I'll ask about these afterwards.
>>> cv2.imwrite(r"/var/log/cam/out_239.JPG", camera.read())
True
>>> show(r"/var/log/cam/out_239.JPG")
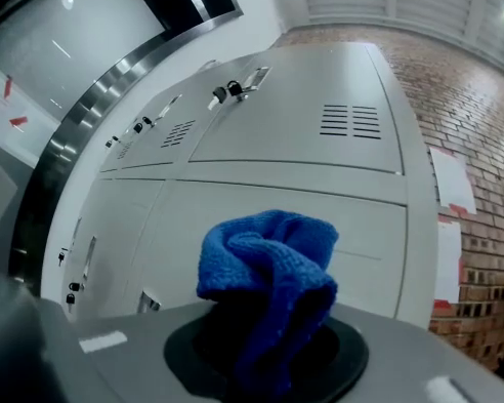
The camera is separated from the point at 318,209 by 117 mm.
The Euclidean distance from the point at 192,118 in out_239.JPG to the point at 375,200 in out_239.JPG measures 329 mm.
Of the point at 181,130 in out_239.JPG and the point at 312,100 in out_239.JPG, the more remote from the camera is the point at 181,130 in out_239.JPG.
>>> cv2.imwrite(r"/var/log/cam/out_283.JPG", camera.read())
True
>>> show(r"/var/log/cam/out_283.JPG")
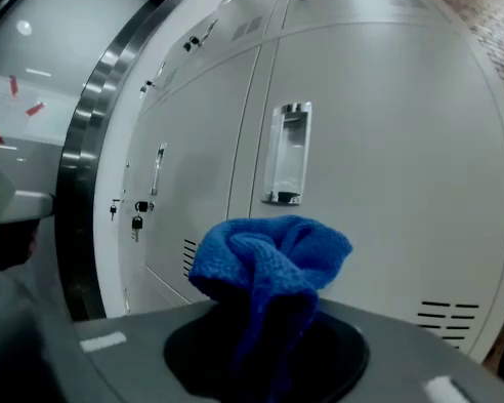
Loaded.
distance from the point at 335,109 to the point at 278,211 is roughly 111 mm
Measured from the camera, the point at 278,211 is 144 mm away.
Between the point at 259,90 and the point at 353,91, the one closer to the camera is the point at 353,91.
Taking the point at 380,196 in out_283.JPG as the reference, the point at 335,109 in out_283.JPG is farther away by 26 mm.
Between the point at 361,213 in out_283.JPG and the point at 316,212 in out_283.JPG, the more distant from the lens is the point at 316,212 in out_283.JPG.
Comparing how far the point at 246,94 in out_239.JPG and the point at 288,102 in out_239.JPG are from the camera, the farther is the point at 246,94 in out_239.JPG.
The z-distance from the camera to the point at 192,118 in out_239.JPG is 287 mm.
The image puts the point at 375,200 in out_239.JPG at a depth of 101 mm.
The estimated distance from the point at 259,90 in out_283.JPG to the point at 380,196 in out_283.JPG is 184 mm.
